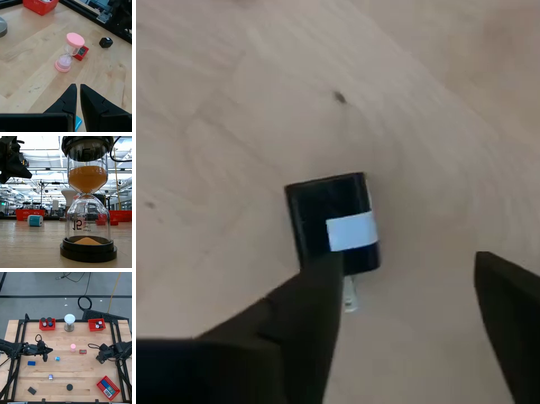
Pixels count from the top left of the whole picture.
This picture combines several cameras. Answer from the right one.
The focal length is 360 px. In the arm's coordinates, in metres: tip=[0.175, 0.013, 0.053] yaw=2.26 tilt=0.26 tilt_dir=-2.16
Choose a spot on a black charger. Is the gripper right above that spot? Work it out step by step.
Black charger: pixel (335, 225)
Where the gripper would land: (406, 228)
Error right in the image ≈ -0.028 m
Error up in the image ≈ 0.007 m
Image right, in the arm's axes = (cos(yaw), sin(yaw)) = (cos(2.26), sin(2.26)) = (-0.636, 0.772)
Image up, in the arm's axes = (-sin(yaw), cos(yaw)) = (-0.772, -0.636)
Move = error right * image right + error up * image up = -0.028 * (-0.636, 0.772) + 0.007 * (-0.772, -0.636) = (0.012, -0.026) m
Goal = tip + move = (0.175, 0.013) + (0.012, -0.026) = (0.187, -0.013) m
Length of the move = sqrt(0.012^2 + (-0.026)^2) = 0.029 m
Lined up (within 0.02 m)? 0.029 >= 0.02, so no
